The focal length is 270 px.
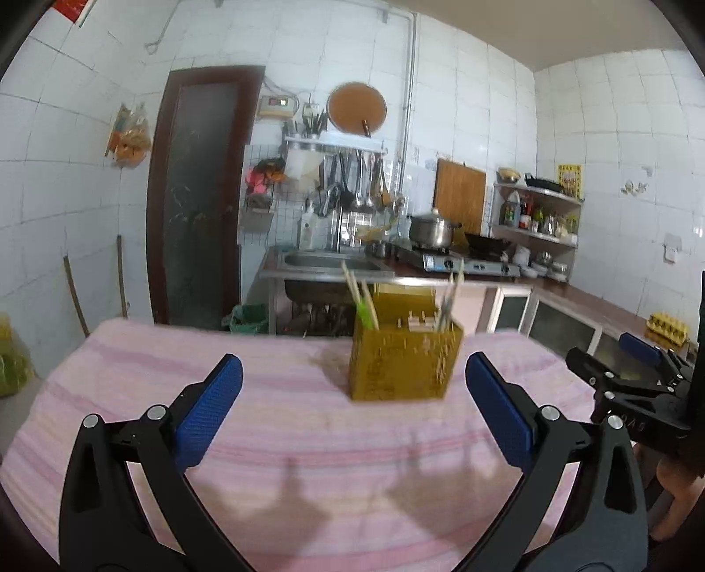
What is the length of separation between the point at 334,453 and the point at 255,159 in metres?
1.531

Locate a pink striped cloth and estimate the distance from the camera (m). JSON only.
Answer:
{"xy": [287, 423], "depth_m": 0.318}

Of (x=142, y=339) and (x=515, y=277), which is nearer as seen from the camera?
(x=142, y=339)

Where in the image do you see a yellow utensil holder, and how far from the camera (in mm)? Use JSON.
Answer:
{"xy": [403, 359], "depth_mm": 367}

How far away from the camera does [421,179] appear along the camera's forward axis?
1662 mm

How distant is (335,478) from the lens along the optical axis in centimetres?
24.4

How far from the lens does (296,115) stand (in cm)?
134.7

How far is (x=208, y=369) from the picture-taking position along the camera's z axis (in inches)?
15.30

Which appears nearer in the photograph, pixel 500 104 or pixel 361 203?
pixel 361 203

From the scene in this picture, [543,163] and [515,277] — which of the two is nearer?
[515,277]

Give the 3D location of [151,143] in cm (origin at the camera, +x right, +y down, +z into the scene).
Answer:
(-123.6, -84.2, 117.0)

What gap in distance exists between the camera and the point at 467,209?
1.782 meters

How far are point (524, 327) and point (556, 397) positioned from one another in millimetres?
1291

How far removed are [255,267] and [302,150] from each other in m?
0.732

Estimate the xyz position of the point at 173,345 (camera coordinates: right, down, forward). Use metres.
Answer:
(-0.335, 0.122, 0.419)

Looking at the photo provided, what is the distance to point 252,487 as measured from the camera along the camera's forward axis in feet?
0.690

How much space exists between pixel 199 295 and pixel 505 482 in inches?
69.77

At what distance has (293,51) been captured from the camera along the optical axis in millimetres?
1222

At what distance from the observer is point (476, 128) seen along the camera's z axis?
5.418 feet
